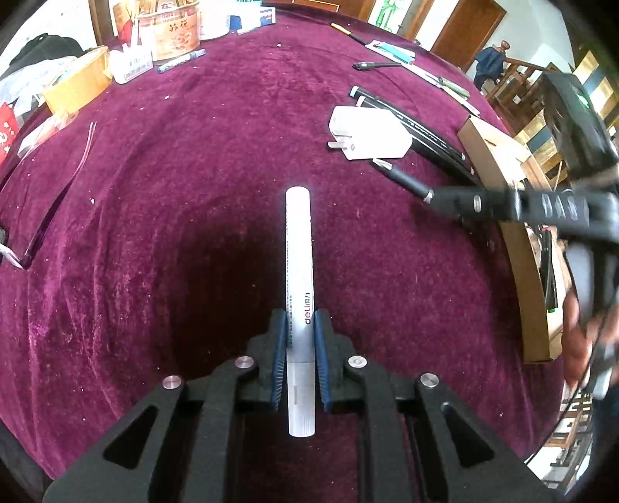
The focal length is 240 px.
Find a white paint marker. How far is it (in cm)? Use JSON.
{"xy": [300, 269], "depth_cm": 12.7}
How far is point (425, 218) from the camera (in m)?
0.174
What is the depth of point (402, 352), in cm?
13.3
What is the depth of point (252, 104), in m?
0.185
